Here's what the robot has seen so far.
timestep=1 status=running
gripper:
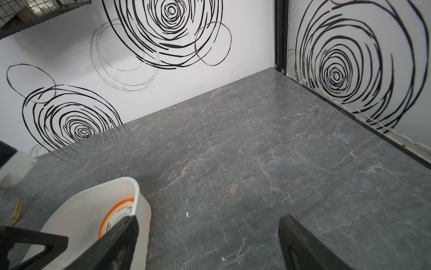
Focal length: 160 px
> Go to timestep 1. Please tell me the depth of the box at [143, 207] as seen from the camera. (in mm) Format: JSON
{"estimate_mm": 239}
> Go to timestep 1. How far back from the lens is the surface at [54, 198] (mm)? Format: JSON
{"estimate_mm": 375}
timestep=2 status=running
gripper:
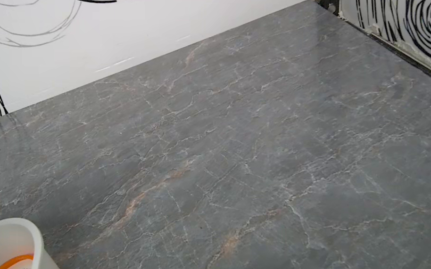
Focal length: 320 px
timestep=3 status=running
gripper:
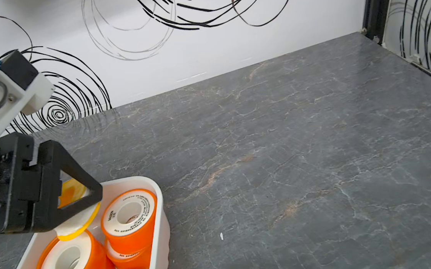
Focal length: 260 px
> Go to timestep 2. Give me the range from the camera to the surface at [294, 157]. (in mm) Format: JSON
{"estimate_mm": 324}
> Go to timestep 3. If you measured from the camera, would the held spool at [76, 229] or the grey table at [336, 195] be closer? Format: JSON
{"estimate": "held spool"}
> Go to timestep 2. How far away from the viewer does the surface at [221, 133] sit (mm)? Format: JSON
{"estimate_mm": 373}
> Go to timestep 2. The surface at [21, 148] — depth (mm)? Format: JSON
{"estimate_mm": 443}
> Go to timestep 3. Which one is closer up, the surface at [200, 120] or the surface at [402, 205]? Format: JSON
{"estimate": "surface at [402, 205]"}
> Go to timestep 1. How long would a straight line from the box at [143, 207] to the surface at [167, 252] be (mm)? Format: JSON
{"estimate_mm": 70}
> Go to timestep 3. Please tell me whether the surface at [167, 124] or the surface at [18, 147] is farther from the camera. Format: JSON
{"estimate": "surface at [167, 124]"}
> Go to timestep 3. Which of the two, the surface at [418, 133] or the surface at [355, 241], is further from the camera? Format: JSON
{"estimate": "surface at [418, 133]"}
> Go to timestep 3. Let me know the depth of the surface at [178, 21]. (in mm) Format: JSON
{"estimate_mm": 564}
